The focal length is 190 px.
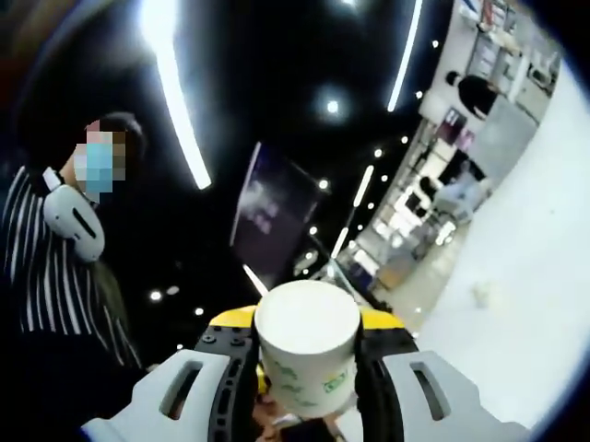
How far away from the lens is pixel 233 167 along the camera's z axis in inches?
87.84

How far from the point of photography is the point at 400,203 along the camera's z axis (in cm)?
482.6

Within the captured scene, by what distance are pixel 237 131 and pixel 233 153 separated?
0.908ft

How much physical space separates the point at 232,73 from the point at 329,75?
1.348 metres

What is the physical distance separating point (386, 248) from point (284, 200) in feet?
15.522

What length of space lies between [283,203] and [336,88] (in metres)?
2.555

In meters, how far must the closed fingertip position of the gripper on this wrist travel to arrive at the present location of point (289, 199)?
0.552

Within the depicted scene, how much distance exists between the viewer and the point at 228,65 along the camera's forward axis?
4.366 ft

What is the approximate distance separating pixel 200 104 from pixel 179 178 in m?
0.846

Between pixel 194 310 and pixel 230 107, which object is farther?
pixel 194 310

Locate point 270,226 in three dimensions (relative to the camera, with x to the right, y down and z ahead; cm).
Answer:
(-13.4, 0.6, 75.4)

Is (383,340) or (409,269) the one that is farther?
(409,269)

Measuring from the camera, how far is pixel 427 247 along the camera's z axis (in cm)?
417.0

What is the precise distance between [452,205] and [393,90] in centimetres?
237.3

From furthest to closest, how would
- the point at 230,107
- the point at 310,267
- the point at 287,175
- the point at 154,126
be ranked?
the point at 310,267
the point at 230,107
the point at 154,126
the point at 287,175

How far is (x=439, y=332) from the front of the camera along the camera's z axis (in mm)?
381

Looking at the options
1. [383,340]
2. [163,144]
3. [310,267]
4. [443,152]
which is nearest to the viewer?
[383,340]

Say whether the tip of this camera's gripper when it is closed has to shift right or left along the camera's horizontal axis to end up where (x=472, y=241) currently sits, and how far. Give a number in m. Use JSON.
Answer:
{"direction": "right", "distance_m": 0.727}

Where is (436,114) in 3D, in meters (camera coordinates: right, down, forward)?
(3.172, -2.662, 3.384)

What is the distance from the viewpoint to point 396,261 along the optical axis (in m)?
4.555

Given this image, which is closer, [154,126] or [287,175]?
[287,175]

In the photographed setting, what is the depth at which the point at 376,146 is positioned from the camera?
12.624 feet

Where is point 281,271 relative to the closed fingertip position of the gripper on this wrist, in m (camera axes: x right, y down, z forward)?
(-0.110, 0.140, 0.674)

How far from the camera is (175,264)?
2.517 m

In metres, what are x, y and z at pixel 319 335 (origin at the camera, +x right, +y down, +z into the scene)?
(0.006, 0.050, 0.078)

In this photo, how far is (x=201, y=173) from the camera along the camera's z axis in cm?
155.6

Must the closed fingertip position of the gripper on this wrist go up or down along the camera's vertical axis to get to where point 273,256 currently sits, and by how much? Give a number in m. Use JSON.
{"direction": "down", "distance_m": 0.078}
